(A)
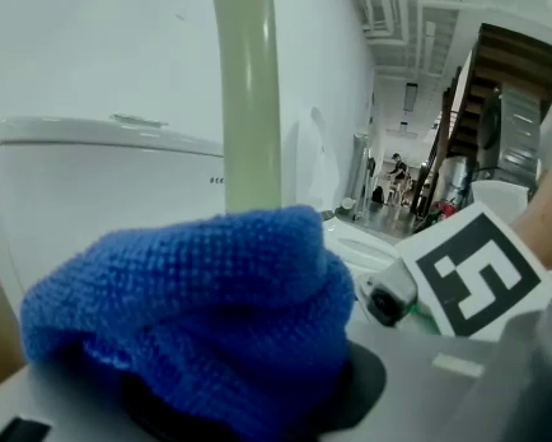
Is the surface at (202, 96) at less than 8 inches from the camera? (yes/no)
no

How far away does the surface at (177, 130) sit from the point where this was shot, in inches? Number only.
16.7

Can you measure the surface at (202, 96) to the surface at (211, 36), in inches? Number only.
7.7

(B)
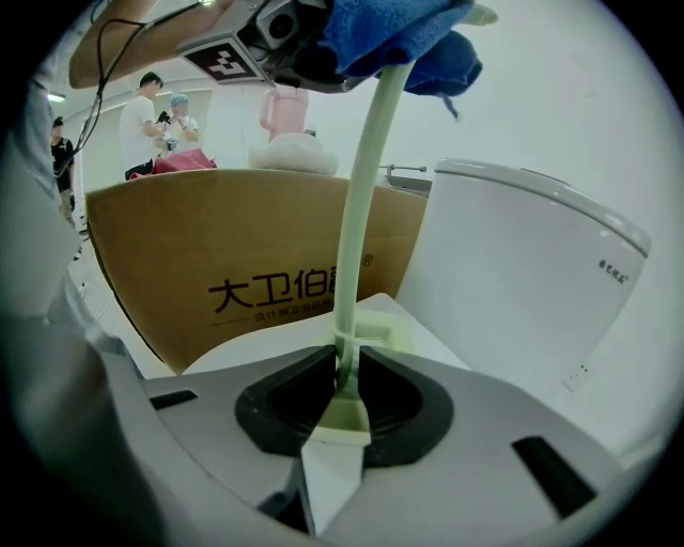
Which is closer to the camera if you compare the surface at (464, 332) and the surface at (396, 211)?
surface at (464, 332)

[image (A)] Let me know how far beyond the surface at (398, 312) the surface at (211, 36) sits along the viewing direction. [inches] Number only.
11.8

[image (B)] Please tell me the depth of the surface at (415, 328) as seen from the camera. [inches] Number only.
10.8

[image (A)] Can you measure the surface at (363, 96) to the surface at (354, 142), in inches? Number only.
26.0

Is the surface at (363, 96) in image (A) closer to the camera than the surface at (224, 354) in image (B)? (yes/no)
no

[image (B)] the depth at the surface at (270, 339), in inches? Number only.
9.0

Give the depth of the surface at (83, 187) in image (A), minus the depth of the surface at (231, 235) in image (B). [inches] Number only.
-3.6

